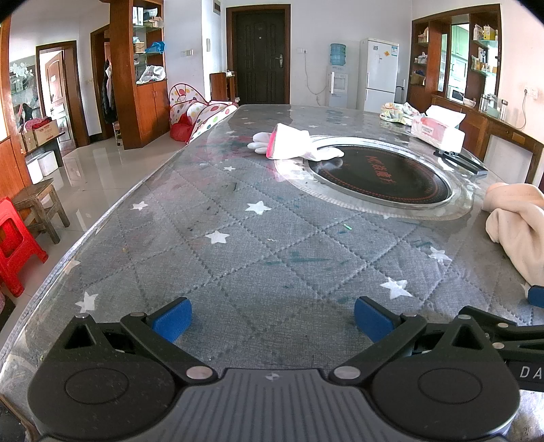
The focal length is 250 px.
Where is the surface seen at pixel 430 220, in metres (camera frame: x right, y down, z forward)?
(0.175, -0.021, 0.243)

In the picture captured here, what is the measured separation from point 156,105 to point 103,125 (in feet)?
4.17

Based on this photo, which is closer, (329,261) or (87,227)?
(329,261)

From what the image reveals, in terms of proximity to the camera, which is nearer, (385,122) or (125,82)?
(385,122)

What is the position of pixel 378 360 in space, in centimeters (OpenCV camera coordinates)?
(3.1, 3.6, 6.3)

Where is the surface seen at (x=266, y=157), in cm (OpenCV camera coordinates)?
(-1.2, -12.5, 37.4)

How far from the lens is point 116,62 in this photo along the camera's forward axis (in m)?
2.02

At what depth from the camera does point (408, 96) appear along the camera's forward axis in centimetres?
327.9

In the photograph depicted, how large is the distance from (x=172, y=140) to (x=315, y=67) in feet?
8.32

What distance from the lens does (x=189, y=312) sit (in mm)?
138

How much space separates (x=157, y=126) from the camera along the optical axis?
2.93m

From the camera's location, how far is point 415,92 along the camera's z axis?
3091mm

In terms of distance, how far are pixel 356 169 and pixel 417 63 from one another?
434.7 cm

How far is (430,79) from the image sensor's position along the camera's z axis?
2722 millimetres

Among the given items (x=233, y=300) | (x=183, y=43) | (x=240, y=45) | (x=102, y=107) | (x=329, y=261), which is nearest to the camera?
(x=233, y=300)

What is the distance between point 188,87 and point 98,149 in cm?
163.9

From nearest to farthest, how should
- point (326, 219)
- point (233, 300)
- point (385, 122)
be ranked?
1. point (233, 300)
2. point (326, 219)
3. point (385, 122)

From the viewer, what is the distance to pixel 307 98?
3.71 meters

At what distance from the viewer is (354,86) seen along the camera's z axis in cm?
337.9

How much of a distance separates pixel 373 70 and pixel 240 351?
13.337 ft

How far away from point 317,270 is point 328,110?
0.74 meters

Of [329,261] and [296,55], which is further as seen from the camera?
[296,55]

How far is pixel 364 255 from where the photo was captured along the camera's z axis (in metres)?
0.20
